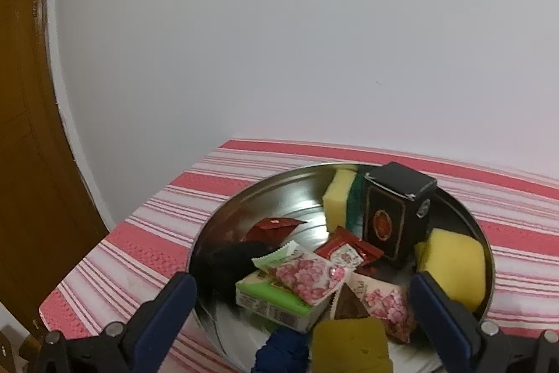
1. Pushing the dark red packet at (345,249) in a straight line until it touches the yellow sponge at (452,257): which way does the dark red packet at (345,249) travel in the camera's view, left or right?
right
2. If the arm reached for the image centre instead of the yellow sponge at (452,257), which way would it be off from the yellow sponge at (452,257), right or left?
left
